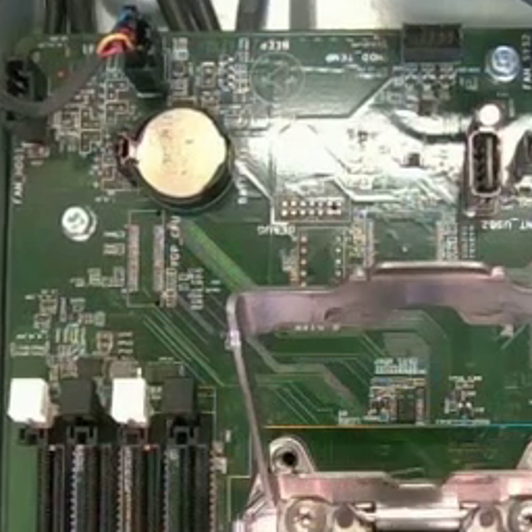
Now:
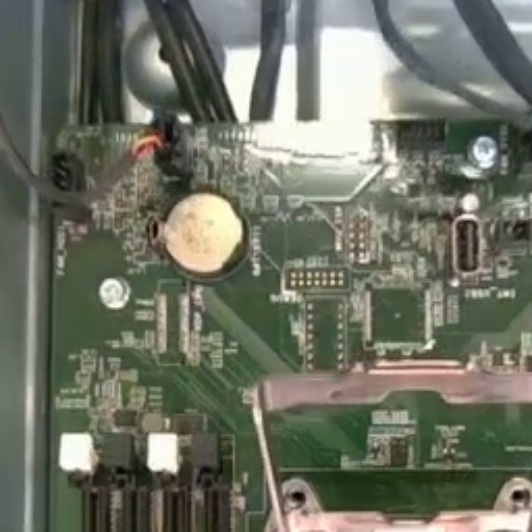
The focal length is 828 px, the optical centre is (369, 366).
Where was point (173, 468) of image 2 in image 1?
[141, 420]
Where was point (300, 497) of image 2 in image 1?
[291, 459]
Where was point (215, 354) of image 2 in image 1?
[194, 293]
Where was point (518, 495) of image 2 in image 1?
out of view
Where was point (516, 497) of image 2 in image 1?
out of view
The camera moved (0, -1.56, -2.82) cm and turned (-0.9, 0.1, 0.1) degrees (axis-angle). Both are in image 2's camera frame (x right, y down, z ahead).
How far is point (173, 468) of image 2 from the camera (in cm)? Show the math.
Same point in image 1: (141, 420)
Lens distortion: small
With the camera's turn undone = (141, 420) rotated by (0.9, -0.1, -0.1) degrees = (140, 407)
Disparity in y = 407 − 468 = -61 px
Pixels from centre = 407 − 366 = 41 px
Depth = (focal length × move down − pixels from centre × move ahead) / disparity = (828 × (-1.56) − 41 × (-2.82)) / (-61) = (-1291.68 − (-115.62)) / (-61) = -1176.06 / (-61) = 19.3 cm
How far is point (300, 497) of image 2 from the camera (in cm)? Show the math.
Same point in image 1: (291, 459)
Lens distortion: small
With the camera's turn undone = (291, 459) rotated by (0.9, -0.1, -0.1) degrees = (290, 446)
Disparity in y = 446 − 497 = -51 px
Pixels from centre = 446 − 366 = 80 px
Depth = (focal length × move down − pixels from centre × move ahead) / disparity = (828 × (-1.56) − 80 × (-2.82)) / (-51) = (-1291.68 − (-225.6)) / (-51) = -1066.08 / (-51) = 20.9 cm
